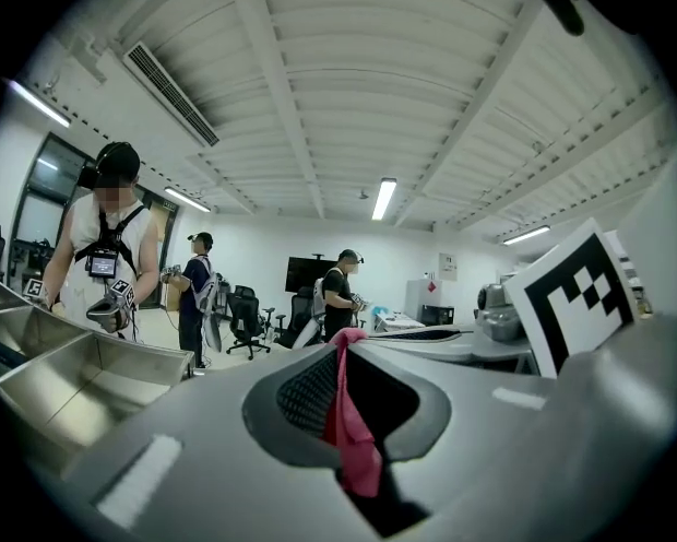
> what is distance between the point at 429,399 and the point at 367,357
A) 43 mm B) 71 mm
A)
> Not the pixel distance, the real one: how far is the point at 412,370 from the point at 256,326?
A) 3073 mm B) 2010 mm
A)
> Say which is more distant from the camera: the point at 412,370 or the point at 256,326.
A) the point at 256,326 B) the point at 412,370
A)
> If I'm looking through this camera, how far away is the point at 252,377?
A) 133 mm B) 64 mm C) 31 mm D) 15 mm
B)
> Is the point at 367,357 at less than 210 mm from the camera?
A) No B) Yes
B)
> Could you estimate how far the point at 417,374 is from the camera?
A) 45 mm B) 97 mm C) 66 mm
C)
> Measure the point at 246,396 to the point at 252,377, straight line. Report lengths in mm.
14 mm
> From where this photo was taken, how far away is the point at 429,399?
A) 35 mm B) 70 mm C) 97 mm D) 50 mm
D)
